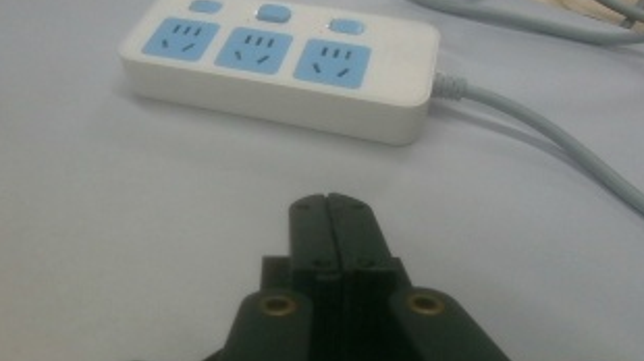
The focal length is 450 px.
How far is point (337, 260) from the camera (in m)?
0.086
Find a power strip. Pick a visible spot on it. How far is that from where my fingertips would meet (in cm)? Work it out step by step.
Where the fingertips would meet: at (321, 227), depth ≈ 11.2 cm
Power strip: at (312, 67), depth ≈ 22.8 cm
Ahead = object depth − fingertip depth = 22.8 − 11.2 = 11.6 cm
Right of the fingertips ≈ 0.5 cm
Down from the fingertips ≈ -7.4 cm
Total distance = √(ahead² + right² + down²) = √(11.6² + 0.5² + (-7.4)²) = 13.8 cm
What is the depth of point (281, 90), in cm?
22.4
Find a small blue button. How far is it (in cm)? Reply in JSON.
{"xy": [273, 13], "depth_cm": 25.2}
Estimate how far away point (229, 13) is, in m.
0.258
